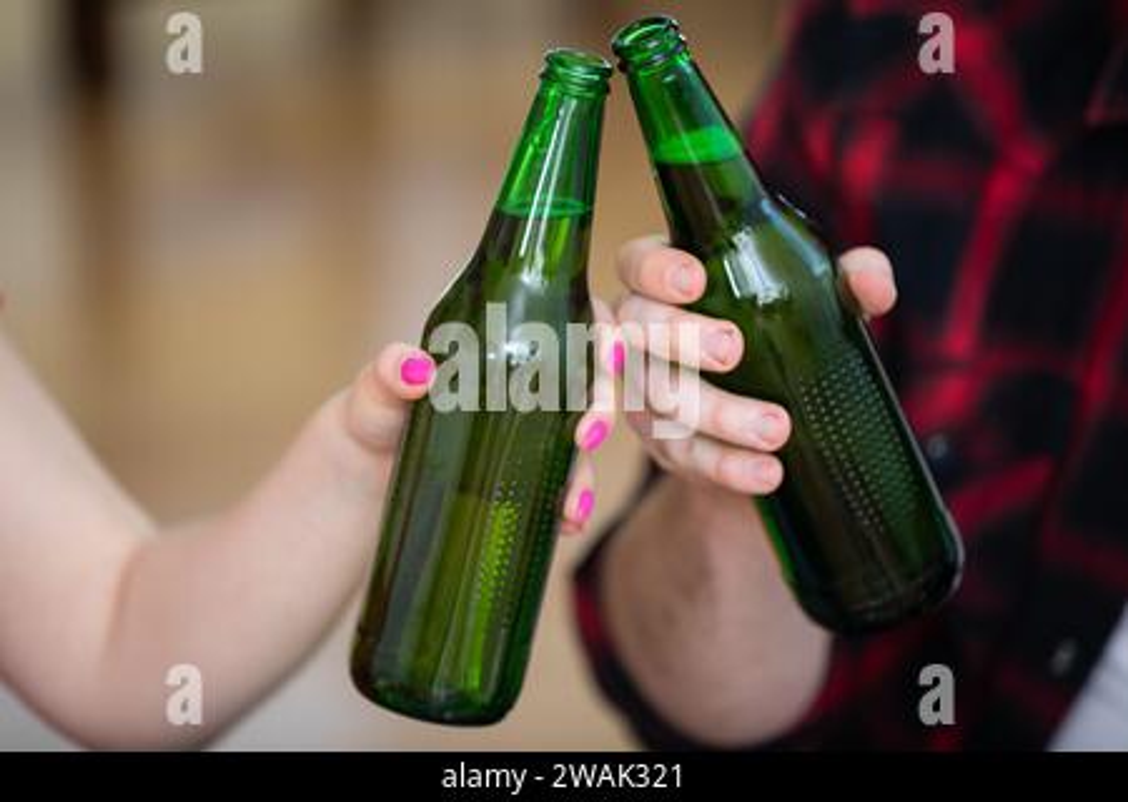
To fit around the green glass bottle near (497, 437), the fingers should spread 5 cm.
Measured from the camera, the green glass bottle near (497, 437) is 90 cm away.
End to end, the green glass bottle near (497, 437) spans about 22 cm.
